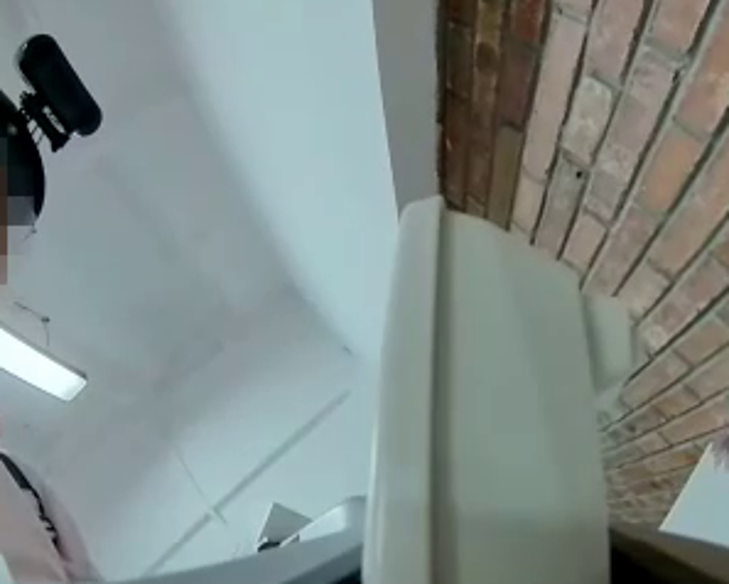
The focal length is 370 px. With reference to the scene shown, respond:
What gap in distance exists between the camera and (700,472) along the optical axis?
36.9cm

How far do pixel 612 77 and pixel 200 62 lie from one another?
1360 mm

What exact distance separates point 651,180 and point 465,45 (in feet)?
1.050

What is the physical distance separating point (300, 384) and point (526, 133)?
7.865 feet

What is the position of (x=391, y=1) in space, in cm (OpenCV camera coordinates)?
(0.8, -33.8, 39.0)

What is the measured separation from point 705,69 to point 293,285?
9.476 feet

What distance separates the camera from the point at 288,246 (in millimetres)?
1929

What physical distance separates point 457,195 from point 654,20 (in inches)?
18.76

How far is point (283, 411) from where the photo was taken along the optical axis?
252.3 cm

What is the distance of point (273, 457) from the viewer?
2358 mm

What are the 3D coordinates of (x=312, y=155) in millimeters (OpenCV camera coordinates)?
(-118, -290, 820)

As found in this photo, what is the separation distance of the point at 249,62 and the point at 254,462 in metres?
2.270

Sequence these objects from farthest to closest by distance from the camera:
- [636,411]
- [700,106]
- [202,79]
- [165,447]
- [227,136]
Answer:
[165,447] → [227,136] → [202,79] → [636,411] → [700,106]

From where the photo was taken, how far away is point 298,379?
103.70 inches

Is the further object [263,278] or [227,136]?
[263,278]

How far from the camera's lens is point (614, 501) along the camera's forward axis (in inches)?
35.52

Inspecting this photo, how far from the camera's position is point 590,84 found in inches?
13.52

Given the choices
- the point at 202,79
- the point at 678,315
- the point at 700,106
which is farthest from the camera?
the point at 202,79

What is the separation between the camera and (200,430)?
258.5 centimetres

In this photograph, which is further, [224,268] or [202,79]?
[224,268]

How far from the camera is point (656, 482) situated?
63.2cm

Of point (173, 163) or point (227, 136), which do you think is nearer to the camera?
point (227, 136)

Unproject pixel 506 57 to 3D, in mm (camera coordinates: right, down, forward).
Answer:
(163, -312, 425)
